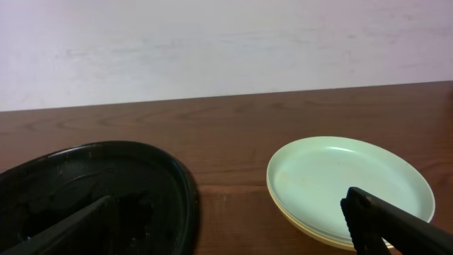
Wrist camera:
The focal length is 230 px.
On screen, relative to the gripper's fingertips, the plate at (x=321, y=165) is higher.
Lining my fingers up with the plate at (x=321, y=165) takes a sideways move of 14.2 cm right.
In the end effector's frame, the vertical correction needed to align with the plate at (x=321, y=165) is 12.1 cm down.
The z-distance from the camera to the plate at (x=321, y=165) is 33.8 cm.
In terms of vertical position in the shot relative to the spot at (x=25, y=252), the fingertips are further up.
